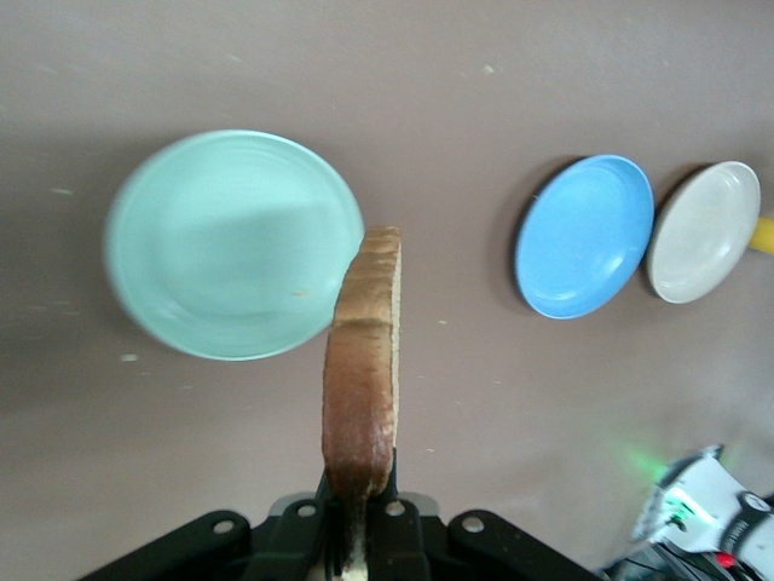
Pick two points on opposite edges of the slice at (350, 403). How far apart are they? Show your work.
Real span: about 1.8 cm
Endpoints: (323, 403), (397, 404)
Span in pixels = sqrt((397 - 323)^2 + (404 - 403)^2) = 74 px
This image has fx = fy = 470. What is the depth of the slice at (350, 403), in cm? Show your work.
Depth = focal length * real span / span in pixels = 470 * 1.8 / 74 = 11.4 cm
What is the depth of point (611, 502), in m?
0.81
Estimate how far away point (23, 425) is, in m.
0.38
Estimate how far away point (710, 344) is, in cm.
75.0
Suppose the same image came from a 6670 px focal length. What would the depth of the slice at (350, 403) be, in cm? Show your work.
Depth = focal length * real span / span in pixels = 6670 * 1.8 / 74 = 162.2 cm
